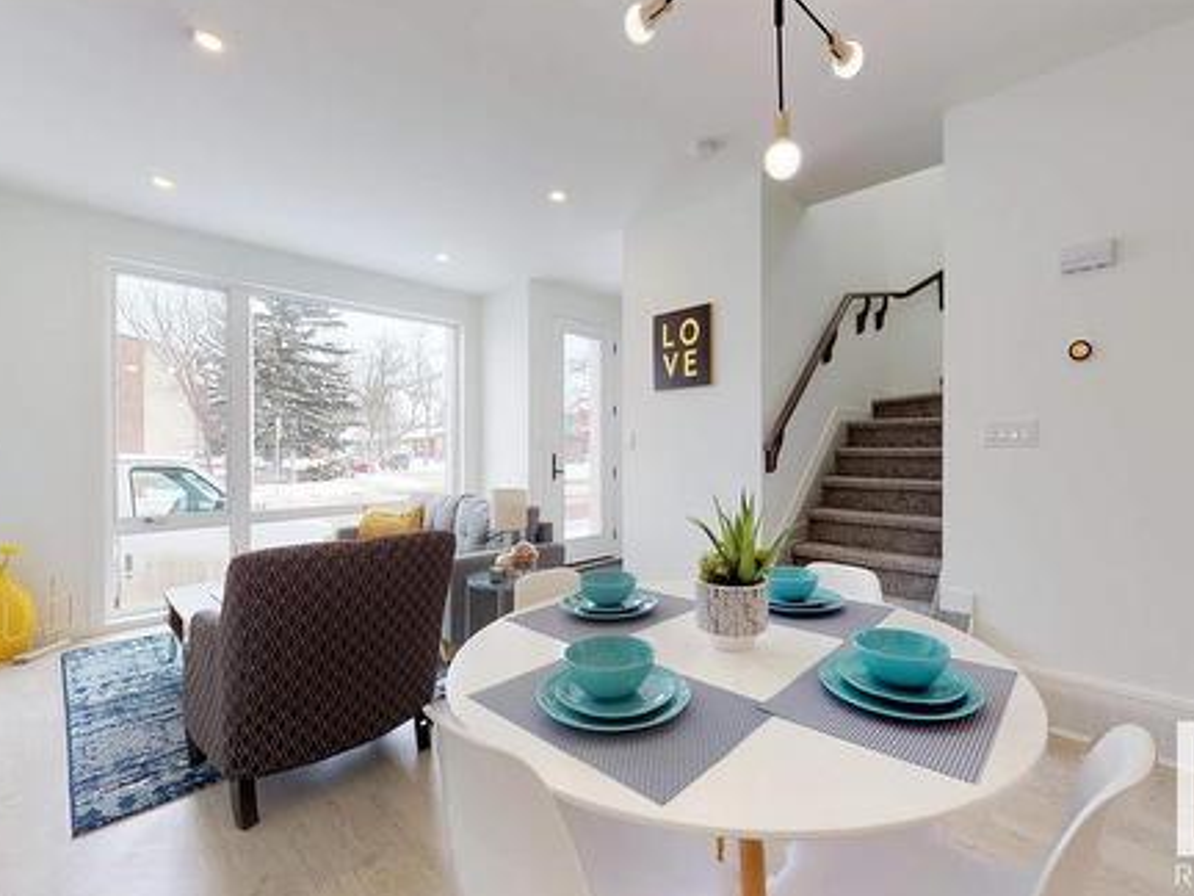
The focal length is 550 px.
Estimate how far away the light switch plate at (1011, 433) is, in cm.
239.6
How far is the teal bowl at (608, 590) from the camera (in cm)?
144.8
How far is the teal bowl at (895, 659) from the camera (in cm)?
96.9
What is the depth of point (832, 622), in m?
1.41
